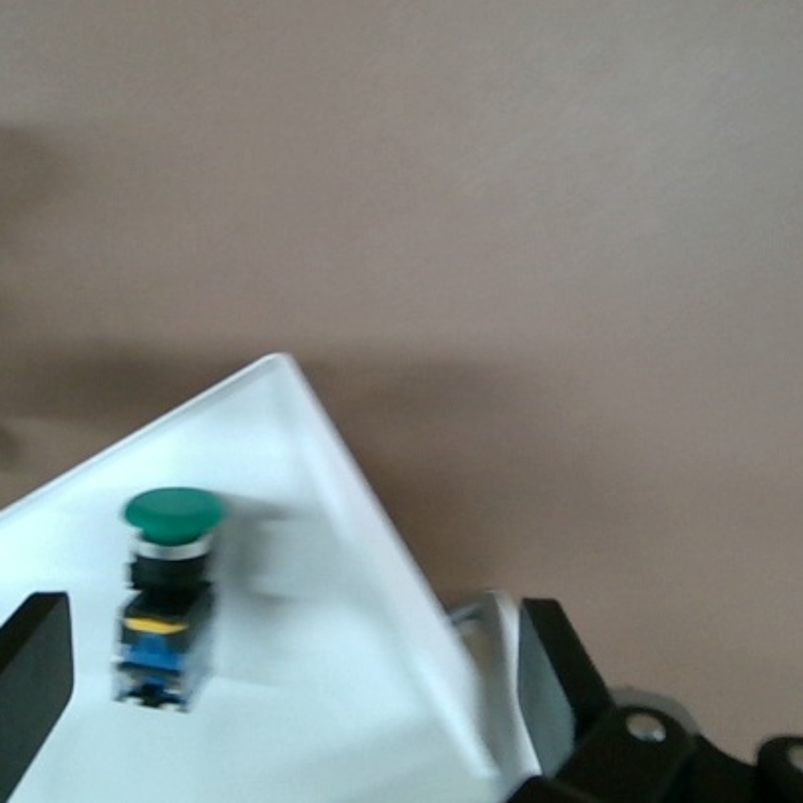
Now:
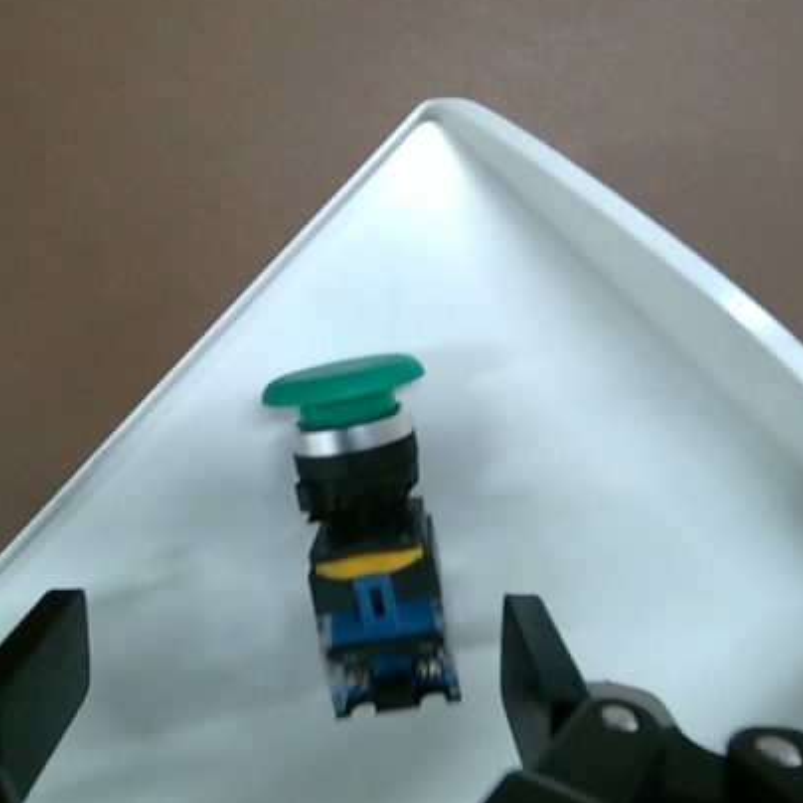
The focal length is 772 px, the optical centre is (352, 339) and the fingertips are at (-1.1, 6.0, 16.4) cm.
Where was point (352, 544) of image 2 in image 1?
[148, 611]
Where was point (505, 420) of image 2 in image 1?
[274, 552]
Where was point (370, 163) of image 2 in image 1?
[229, 381]
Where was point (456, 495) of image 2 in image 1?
[235, 586]
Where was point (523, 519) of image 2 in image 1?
[270, 612]
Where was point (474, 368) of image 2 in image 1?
[266, 515]
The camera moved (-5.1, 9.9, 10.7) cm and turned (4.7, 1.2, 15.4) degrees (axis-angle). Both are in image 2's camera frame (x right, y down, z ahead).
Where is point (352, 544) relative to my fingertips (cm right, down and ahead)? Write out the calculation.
Match in image 1: (148, 611)
Lens distortion: small
Without the rotation = (148, 611) rotated by (-4.7, -1.2, -15.4) degrees = (215, 735)
Shift in y = 735 − 544 = 191 px
Pixels from centre = 735 − 339 = 396 px
Depth = (focal length × move down − pixels from centre × move ahead) ÷ shift = (772 × 9.9 − 396 × 10.7) ÷ 191 = (7642.8 − 4237.2) ÷ 191 = 3405.6 ÷ 191 = 17.8 cm
Right of the camera = (x − centre x) × depth ÷ focal length = (352 − 352) × 17.8 ÷ 772 = 0.0 cm
Down from the camera = (y − centre y) × depth ÷ focal length = (544 − 339) × 17.8 ÷ 772 = 4.7 cm
Offset = (right, down, depth) − fingertips = (0.0, 4.7, 17.8) − (-1.1, 6.0, 16.4) = (1.1, -1.3, 1.4) cm
Would the fingertips close on that exact spot? no
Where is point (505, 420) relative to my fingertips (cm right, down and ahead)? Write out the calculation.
Match in image 1: (274, 552)
Lens distortion: small
Without the rotation = (274, 552) rotated by (-4.7, -1.2, -15.4) degrees = (325, 637)
Shift in y = 637 − 420 = 217 px
Pixels from centre = 637 − 339 = 298 px
Depth = (focal length × move down − pixels from centre × move ahead) ÷ shift = (772 × 9.9 − 298 × 10.7) ÷ 217 = (7642.8 − 3188.6) ÷ 217 = 4454.2 ÷ 217 = 20.5 cm
Right of the camera = (x − centre x) × depth ÷ focal length = (505 − 352) × 20.5 ÷ 772 = 4.1 cm
Down from the camera = (y − centre y) × depth ÷ focal length = (420 − 339) × 20.5 ÷ 772 = 2.2 cm
Offset = (right, down, depth) − fingertips = (4.1, 2.2, 20.5) − (-1.1, 6.0, 16.4) = (5.2, -3.8, 4.1) cm
Would the fingertips close on that exact spot? no
